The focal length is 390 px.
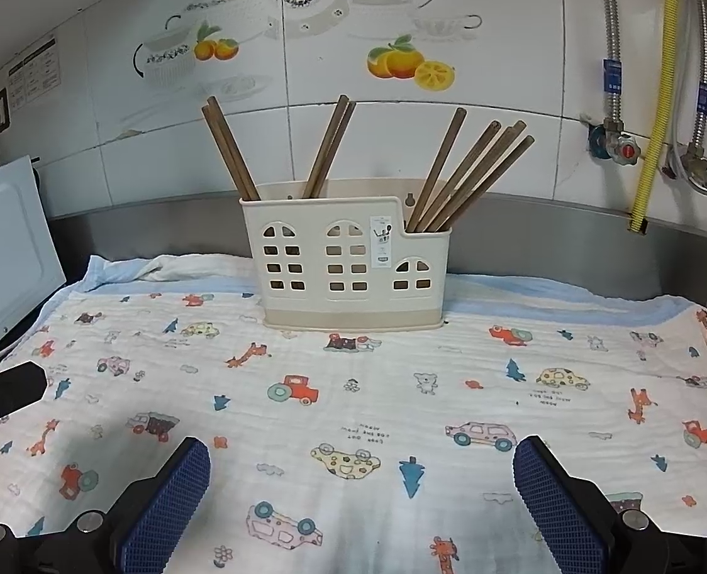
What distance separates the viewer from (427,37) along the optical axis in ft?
1.227

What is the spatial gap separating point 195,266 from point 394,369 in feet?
1.065

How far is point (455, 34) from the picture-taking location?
365mm

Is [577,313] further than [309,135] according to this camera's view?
No

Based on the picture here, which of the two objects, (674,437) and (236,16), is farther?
(236,16)

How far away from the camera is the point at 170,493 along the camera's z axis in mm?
75

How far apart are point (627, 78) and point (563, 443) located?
426 mm

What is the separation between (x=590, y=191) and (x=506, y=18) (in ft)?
0.781

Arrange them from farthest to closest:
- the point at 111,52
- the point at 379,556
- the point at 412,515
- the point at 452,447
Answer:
the point at 111,52 → the point at 452,447 → the point at 412,515 → the point at 379,556

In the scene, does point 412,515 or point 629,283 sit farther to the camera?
point 629,283

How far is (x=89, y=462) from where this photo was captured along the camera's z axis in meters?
0.249

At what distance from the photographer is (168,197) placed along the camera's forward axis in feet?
1.734

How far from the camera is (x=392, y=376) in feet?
1.095

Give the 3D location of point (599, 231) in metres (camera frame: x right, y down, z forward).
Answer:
(0.309, -0.079, 0.416)

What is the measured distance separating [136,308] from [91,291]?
148mm

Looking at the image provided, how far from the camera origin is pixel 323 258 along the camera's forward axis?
0.362 m

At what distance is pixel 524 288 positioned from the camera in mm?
452

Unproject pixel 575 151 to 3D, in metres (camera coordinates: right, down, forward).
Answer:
(0.269, -0.174, 0.400)

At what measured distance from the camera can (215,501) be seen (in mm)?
229

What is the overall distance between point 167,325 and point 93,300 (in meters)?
0.190

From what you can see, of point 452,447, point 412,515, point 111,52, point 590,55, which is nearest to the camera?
point 412,515

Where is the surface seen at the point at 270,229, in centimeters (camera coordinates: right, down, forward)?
(-7.7, -5.5, 35.3)

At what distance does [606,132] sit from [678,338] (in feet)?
0.859
